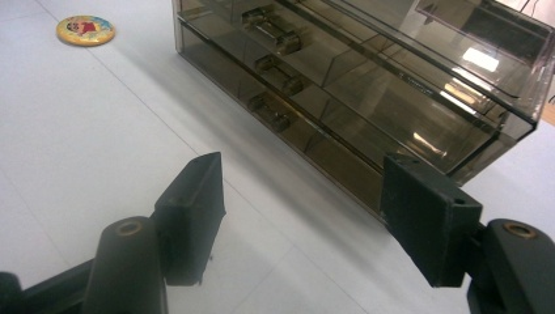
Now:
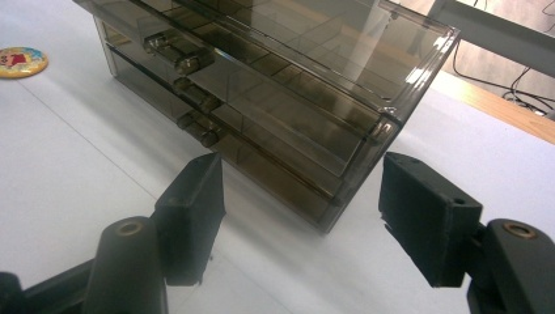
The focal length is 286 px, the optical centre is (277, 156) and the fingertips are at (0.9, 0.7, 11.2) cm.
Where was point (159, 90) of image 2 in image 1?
[229, 70]
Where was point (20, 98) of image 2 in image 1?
[89, 66]
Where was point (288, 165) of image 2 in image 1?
[369, 158]
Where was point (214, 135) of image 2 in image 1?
[285, 120]
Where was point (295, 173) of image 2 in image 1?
[375, 167]
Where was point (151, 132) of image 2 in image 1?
[216, 111]
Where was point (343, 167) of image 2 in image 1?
[454, 164]
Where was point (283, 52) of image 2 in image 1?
[396, 37]
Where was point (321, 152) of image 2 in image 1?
[426, 147]
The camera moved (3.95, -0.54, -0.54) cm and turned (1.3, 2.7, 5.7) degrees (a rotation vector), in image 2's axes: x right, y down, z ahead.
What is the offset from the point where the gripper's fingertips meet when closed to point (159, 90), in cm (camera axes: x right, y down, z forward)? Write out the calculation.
Same point in image 1: (229, 70)
Lens distortion: small
With the camera's turn undone = (229, 70) rotated by (-1.3, -2.7, -5.7) degrees = (207, 82)
Disparity in x = 207 - 159 = 48 px
Pixels from centre = 207 - 277 = -70 px
Depth = (focal length · move right - pixels from centre · move ahead) / disparity = (286 · 3.95 - (-70) · (-0.54)) / 48 = (1129.7 - 37.8) / 48 = 1091.9 / 48 = 22.7 cm
Right of the camera = (x - centre x) · depth / focal length = (159 - 277) · 22.7 / 286 = -9.4 cm
Down from the camera = (y - centre y) · depth / focal length = (90 - 156) · 22.7 / 286 = -5.2 cm
From the fingertips = (right, down, depth) - fingertips = (-9.4, -5.2, 22.7) - (0.9, 0.7, 11.2) = (-10.3, -5.9, 11.5) cm
Between the fingers? no
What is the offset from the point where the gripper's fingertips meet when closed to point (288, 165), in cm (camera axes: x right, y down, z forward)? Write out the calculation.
Same point in image 1: (369, 158)
Lens distortion: small
With the camera's turn undone = (369, 158) rotated by (-1.3, -2.7, -5.7) degrees = (354, 156)
Disparity in x = 354 - 288 = 66 px
Pixels from centre = 354 - 277 = 77 px
Depth = (focal length · move right - pixels from centre · move ahead) / disparity = (286 · 3.95 - 77 · (-0.54)) / 66 = (1129.7 - (-41.58)) / 66 = 1171.28 / 66 = 17.7 cm
Right of the camera = (x - centre x) · depth / focal length = (288 - 277) · 17.7 / 286 = 0.7 cm
Down from the camera = (y - centre y) · depth / focal length = (165 - 156) · 17.7 / 286 = 0.6 cm
From the fingertips = (right, down, depth) - fingertips = (0.7, 0.6, 17.7) - (0.9, 0.7, 11.2) = (-0.2, -0.1, 6.5) cm
Between the fingers? no
